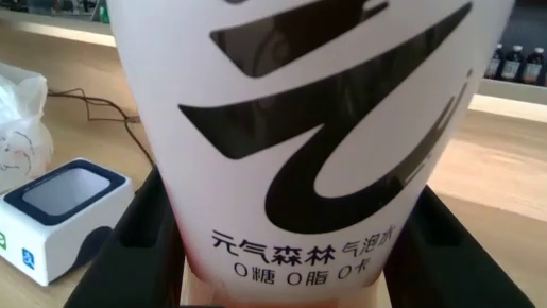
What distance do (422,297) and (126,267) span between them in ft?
0.213

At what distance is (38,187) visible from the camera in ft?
1.117

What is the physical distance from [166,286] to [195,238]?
1.2cm

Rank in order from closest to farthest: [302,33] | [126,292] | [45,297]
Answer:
[302,33], [126,292], [45,297]

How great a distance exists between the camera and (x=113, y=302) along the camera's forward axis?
6.5cm

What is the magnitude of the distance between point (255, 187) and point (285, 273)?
0.084 feet

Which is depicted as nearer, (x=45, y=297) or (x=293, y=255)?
(x=293, y=255)

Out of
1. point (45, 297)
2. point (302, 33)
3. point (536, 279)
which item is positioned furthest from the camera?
point (536, 279)

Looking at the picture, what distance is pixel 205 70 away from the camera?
50 mm

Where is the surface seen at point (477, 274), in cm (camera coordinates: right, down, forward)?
(4.3, 2.6, 7.5)

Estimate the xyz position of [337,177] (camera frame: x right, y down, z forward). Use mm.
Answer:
(11, 4, 61)

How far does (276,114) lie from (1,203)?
1.220 ft

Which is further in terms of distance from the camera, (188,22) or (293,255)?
(293,255)

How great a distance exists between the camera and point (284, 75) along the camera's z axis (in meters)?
0.049

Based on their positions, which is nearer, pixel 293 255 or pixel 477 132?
pixel 293 255

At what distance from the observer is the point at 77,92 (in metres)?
0.792

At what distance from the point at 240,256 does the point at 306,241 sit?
0.015 metres

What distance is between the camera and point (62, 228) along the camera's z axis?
298mm

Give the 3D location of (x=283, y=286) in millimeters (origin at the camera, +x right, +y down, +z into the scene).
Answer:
(2, 30, 79)

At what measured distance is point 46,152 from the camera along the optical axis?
48.3cm

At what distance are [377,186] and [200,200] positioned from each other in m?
0.034

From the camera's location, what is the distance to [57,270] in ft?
0.993

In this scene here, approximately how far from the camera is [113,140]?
0.619 metres
